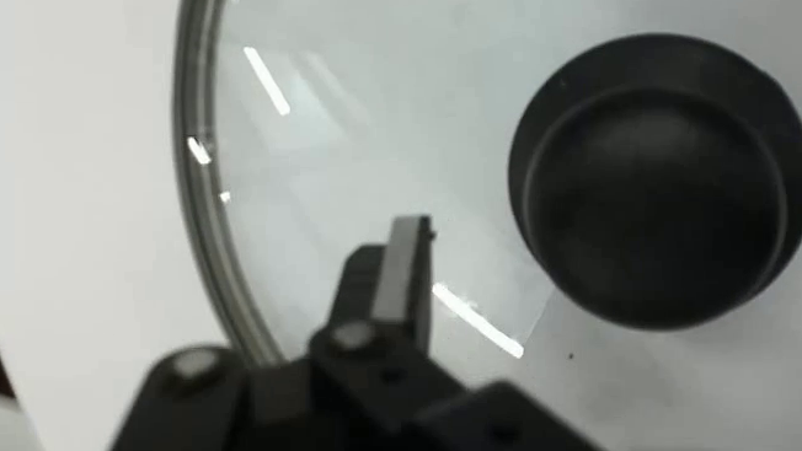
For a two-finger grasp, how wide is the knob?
0.06 metres
